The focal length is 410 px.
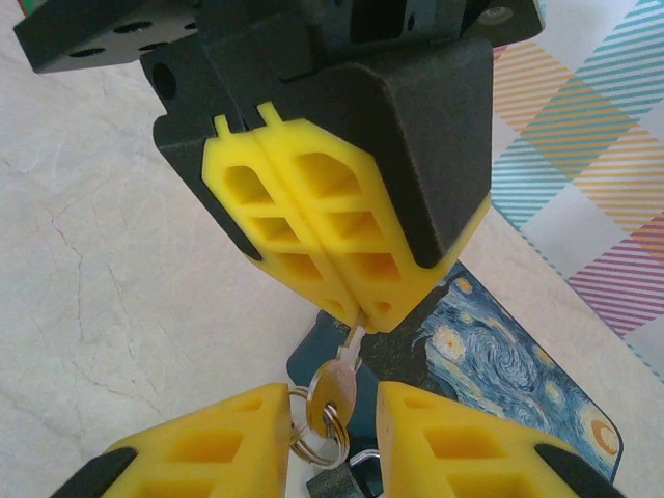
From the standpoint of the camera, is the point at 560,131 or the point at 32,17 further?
the point at 560,131

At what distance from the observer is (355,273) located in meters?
0.086

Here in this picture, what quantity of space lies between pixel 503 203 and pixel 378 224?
528 millimetres

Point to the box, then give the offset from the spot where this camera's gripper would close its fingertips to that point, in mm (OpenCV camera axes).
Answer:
(498, 353), offset (105, 29, 160)

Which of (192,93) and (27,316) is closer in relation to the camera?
(192,93)

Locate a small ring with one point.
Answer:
(314, 441)

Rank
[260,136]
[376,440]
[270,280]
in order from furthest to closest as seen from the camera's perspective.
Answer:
[270,280]
[376,440]
[260,136]

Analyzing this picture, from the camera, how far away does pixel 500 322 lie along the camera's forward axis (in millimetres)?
272

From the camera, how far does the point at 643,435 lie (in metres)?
0.375

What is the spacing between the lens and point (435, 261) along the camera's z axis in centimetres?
7.2

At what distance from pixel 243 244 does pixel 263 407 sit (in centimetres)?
3.6

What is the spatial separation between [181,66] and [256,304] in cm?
23.8

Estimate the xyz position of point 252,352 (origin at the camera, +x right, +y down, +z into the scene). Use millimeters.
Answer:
(-49, 68, 270)

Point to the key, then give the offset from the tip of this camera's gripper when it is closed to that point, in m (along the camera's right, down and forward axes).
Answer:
[334,386], offset (0.000, -0.005, -0.003)

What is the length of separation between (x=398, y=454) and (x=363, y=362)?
0.474 ft

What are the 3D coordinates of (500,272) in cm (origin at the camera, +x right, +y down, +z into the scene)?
(19.0, 2.4, 44.6)

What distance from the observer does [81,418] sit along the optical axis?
20.8 cm

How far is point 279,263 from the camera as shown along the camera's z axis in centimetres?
9.4

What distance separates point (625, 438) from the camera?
362 millimetres

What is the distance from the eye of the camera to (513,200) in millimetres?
538
